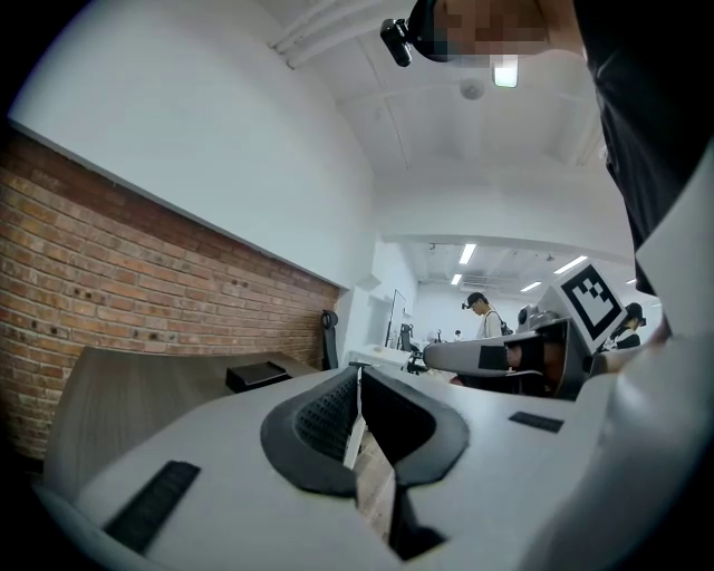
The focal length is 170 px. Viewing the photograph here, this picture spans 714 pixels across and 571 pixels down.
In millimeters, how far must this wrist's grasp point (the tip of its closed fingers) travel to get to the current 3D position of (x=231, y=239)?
1054

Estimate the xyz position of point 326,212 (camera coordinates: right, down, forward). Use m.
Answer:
(-0.269, -0.605, 1.348)

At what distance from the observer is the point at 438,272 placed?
5271 mm

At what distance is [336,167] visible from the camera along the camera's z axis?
1.386 metres

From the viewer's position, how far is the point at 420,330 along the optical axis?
564.0 cm

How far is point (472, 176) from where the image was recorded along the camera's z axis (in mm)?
1611

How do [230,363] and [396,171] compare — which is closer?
[230,363]

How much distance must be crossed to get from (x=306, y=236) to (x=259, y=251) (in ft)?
1.138

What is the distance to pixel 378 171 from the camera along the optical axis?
211.7 cm

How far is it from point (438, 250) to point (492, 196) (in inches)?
99.85

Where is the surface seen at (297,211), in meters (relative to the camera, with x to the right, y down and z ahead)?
(-0.418, -0.499, 1.068)

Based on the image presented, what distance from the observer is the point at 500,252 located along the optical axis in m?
3.417

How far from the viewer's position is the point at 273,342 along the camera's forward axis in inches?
44.52

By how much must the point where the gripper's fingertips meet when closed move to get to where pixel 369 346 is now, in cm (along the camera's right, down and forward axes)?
(15.2, 80.3, 210.4)

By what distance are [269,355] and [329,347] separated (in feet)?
1.575

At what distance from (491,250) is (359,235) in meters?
3.577

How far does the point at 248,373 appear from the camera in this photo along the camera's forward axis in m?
0.585

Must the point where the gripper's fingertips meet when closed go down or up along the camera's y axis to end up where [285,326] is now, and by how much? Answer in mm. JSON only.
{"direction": "down", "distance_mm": 278}

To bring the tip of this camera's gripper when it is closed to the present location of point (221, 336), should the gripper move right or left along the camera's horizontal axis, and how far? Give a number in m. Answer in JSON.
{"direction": "left", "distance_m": 0.788}

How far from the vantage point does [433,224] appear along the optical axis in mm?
1702

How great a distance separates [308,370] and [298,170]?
134.9cm

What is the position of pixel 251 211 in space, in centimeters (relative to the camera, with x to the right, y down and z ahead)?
(-57.0, -38.8, 77.3)

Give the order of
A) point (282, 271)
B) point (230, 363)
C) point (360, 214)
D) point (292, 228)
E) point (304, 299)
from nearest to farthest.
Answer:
point (230, 363), point (292, 228), point (282, 271), point (304, 299), point (360, 214)

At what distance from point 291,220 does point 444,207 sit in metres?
1.621

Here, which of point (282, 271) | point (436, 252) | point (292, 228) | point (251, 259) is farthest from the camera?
point (436, 252)

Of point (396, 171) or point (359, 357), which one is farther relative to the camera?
point (396, 171)
